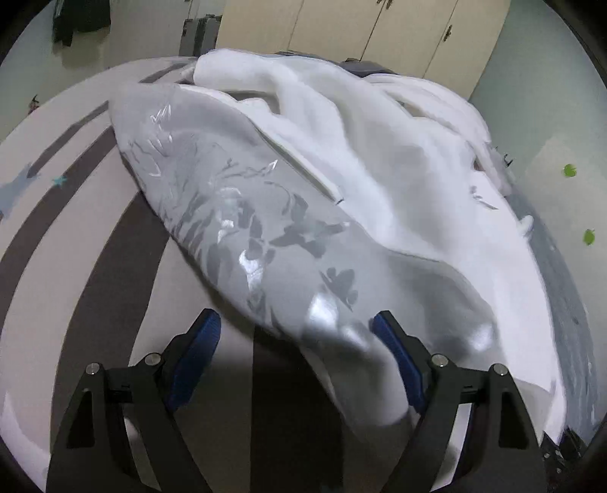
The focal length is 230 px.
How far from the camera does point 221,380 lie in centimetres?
8.8

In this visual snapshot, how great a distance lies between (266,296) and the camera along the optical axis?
0.097m

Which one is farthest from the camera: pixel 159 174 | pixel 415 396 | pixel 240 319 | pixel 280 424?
pixel 159 174

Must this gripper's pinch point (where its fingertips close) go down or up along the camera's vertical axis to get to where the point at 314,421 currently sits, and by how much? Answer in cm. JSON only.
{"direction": "down", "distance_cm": 4.7}

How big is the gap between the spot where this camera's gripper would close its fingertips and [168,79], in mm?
502

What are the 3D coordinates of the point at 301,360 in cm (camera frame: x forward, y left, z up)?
(10.4, -0.1, -5.5)

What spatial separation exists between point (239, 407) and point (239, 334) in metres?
0.036

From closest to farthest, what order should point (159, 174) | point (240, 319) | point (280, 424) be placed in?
point (280, 424)
point (240, 319)
point (159, 174)

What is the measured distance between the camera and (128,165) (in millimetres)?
151

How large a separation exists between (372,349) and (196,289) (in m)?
0.088

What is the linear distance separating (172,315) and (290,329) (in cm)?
5.7

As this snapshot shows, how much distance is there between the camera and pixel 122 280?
0.317 feet

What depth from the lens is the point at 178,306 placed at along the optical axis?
100mm

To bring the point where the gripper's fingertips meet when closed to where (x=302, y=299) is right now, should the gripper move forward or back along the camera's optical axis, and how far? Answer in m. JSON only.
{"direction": "back", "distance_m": 0.036}

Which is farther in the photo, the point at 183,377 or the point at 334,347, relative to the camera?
the point at 334,347

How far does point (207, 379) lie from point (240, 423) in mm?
25

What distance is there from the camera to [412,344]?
0.255 ft

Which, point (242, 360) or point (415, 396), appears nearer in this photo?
point (415, 396)

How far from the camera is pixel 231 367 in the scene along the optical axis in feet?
0.306

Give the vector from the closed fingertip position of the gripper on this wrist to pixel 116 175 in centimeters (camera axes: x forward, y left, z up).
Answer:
(0.9, 14.8, 9.3)

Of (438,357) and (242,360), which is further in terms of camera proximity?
(242,360)

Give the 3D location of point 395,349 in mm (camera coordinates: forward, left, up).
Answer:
(80, -38, -41)

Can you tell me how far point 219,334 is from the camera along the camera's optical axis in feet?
0.323

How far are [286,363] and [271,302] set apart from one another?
1.31 inches

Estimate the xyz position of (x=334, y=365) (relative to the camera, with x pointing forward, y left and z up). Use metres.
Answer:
(0.092, -0.016, -0.051)

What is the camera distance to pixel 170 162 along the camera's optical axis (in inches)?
5.14

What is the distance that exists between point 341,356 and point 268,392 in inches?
1.50
